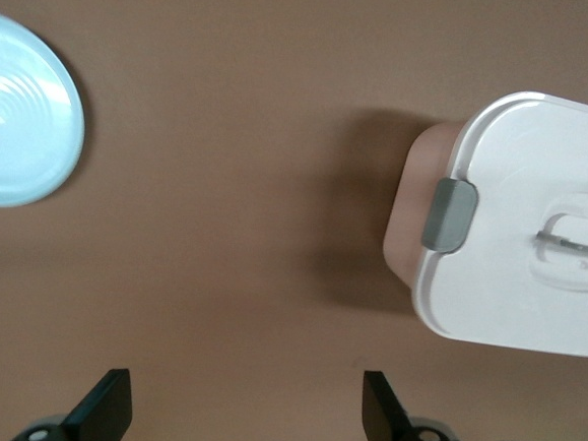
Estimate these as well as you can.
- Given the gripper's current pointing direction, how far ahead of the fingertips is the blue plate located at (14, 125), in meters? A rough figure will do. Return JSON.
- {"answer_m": 0.26}
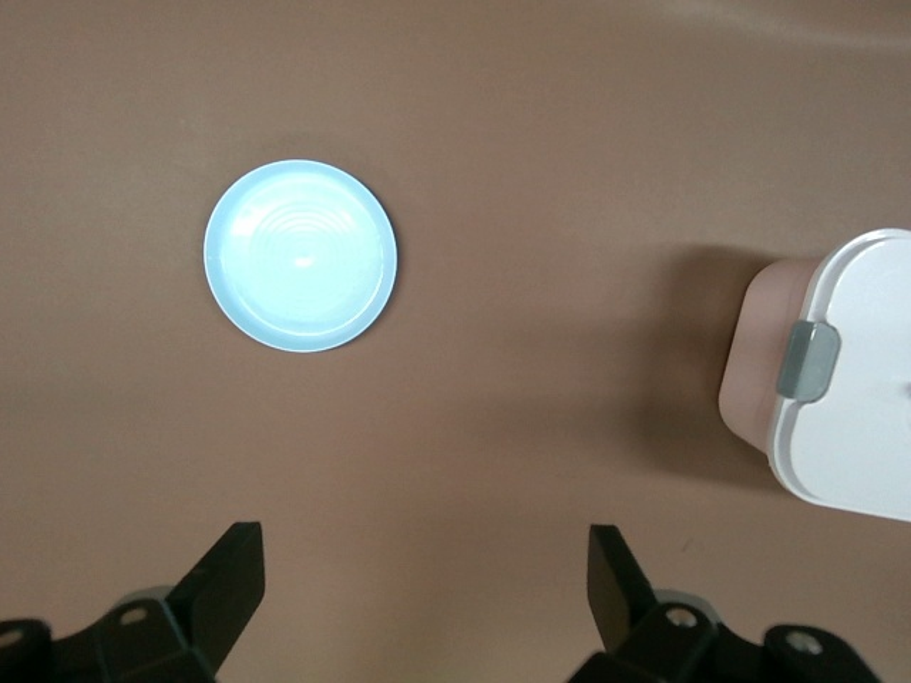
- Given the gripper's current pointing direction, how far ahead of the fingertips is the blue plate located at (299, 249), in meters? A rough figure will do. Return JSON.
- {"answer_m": 0.39}
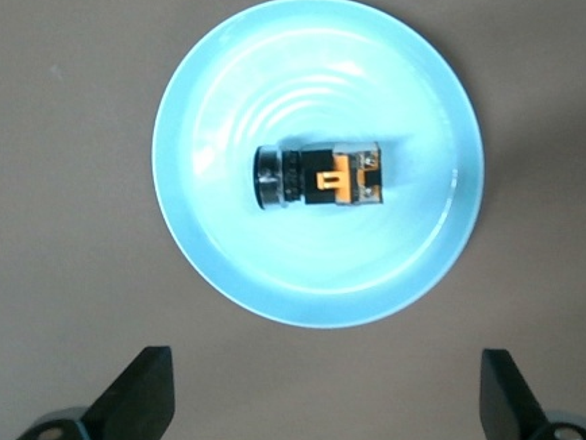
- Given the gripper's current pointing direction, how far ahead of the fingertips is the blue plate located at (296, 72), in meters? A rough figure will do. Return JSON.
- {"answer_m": 0.13}
